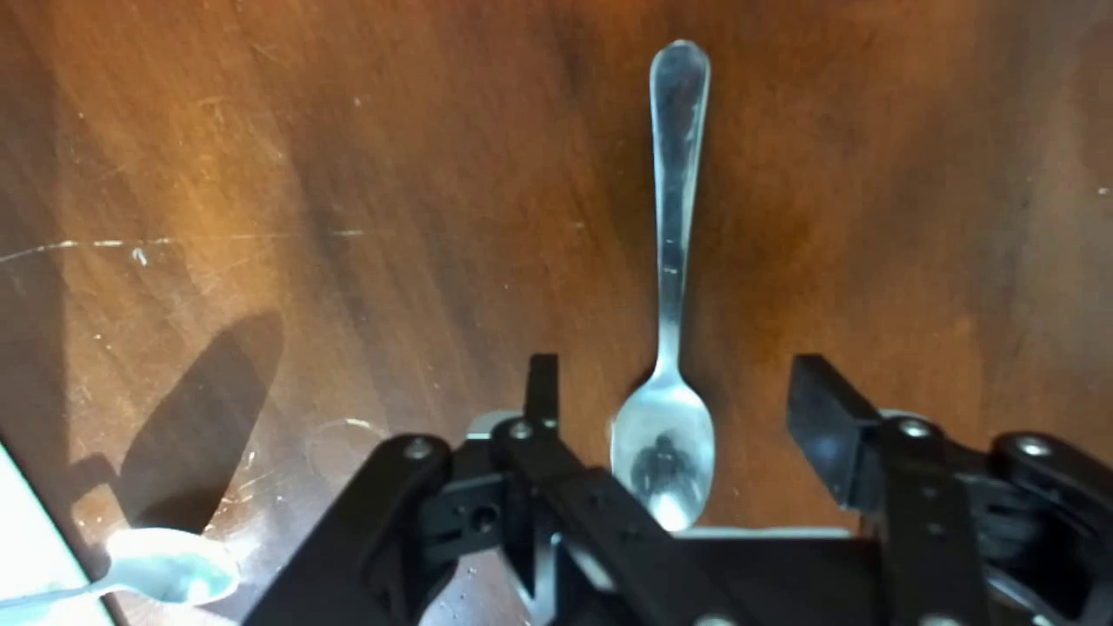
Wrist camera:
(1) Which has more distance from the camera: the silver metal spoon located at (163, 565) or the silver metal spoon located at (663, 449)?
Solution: The silver metal spoon located at (163, 565) is farther.
